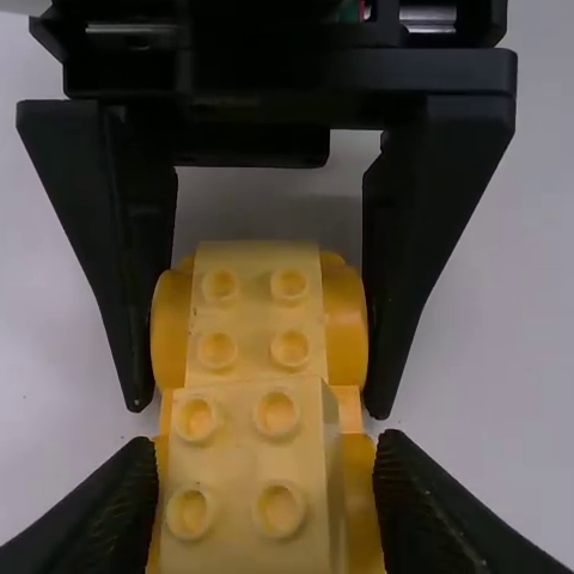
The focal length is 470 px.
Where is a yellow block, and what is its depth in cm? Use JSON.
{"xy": [252, 483], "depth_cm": 8.9}
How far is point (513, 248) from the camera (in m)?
0.162
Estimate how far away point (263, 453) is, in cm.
9.1
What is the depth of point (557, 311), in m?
0.151
